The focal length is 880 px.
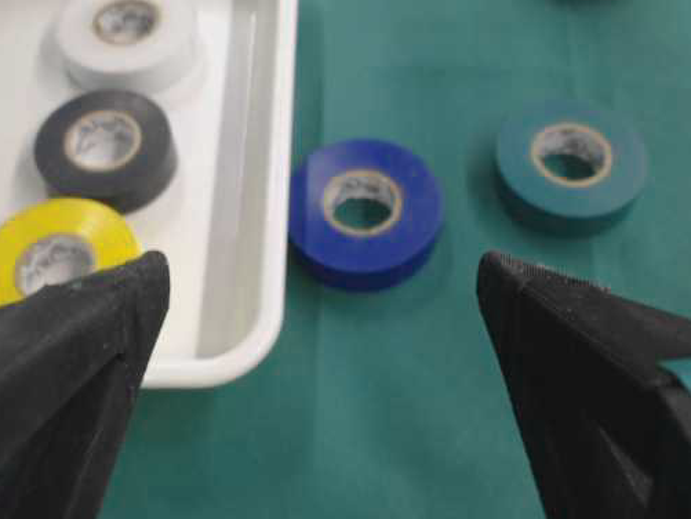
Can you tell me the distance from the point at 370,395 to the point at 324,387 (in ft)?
0.065

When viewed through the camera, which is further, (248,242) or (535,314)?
(248,242)

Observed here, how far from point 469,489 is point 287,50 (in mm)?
218

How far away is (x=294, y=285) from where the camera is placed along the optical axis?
1.321 ft

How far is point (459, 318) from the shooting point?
39.4 centimetres

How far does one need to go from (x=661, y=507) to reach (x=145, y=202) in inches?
13.81

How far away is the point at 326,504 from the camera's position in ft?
1.151

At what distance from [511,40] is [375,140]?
0.113m

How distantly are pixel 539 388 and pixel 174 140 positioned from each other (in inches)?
12.71

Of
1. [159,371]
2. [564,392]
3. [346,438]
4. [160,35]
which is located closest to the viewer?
[564,392]

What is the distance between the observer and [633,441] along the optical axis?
0.105m

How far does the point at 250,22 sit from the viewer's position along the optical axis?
1.603ft

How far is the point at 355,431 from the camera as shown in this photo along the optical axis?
367 millimetres

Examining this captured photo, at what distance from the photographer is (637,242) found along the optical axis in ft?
1.356

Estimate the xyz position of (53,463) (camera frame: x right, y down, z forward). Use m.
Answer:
(-0.043, 0.030, 0.129)

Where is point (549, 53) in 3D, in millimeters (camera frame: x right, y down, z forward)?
(110, -111, 475)

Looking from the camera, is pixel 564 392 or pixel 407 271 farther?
pixel 407 271

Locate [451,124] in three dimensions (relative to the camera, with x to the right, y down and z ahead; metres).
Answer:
(0.054, -0.069, 0.451)

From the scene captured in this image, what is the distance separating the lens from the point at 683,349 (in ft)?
0.355

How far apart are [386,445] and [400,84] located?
19.7 cm

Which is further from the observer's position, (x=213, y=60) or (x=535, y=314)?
(x=213, y=60)

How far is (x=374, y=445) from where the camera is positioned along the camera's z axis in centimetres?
36.4

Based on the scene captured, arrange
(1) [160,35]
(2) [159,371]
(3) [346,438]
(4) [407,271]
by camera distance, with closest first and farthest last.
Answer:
(2) [159,371], (3) [346,438], (4) [407,271], (1) [160,35]
